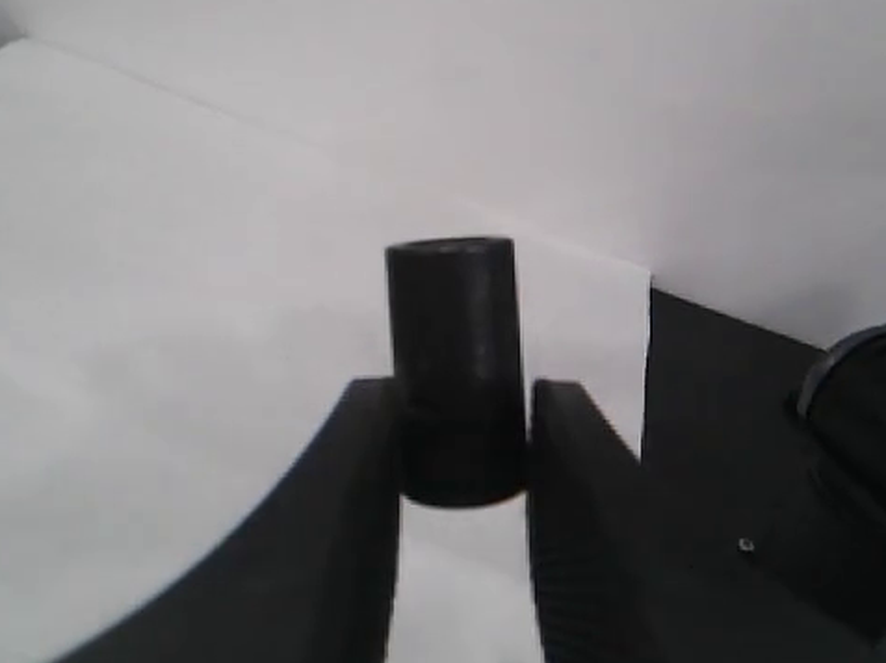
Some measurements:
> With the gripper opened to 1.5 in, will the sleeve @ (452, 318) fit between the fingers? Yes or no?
yes
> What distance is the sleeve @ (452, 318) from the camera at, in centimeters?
11.5 cm
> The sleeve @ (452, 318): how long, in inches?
1.3 in
